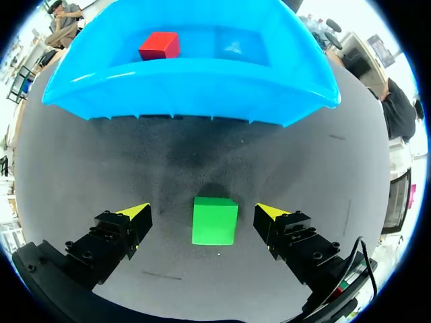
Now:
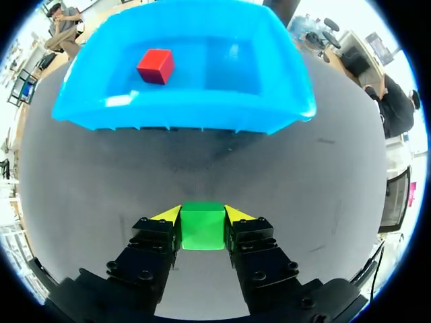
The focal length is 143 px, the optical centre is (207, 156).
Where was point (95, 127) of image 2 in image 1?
[90, 116]
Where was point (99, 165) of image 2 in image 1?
[93, 159]
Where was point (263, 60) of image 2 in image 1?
[274, 50]
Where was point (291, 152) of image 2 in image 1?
[304, 146]
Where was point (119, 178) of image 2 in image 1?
[114, 173]
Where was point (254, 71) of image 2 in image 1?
[265, 61]
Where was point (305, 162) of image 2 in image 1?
[318, 158]
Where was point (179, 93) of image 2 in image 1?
[193, 64]
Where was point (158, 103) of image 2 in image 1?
[166, 74]
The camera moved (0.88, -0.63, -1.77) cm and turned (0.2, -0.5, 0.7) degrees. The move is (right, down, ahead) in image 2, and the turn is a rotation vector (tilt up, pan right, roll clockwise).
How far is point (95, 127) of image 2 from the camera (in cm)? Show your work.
In image 1: (90, 116)
Lens distortion: too large to triangulate
Depth by eye ~ 12.6 cm
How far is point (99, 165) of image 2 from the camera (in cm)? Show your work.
In image 1: (93, 159)
Lens distortion: too large to triangulate
Depth by eye ~ 13.4 cm
